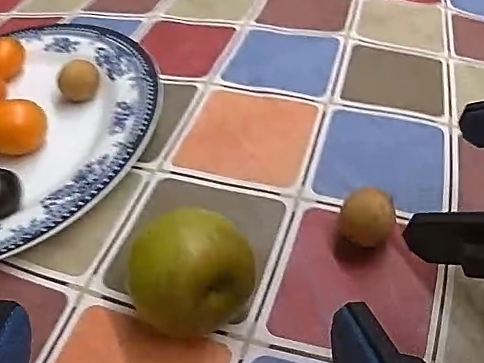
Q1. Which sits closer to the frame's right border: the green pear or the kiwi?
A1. the kiwi

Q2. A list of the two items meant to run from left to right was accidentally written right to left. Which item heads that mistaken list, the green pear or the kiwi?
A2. the kiwi

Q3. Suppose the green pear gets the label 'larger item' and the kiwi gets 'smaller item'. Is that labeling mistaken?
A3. no

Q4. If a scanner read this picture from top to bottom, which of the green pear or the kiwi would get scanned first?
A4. the kiwi

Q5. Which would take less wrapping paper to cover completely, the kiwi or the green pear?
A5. the kiwi

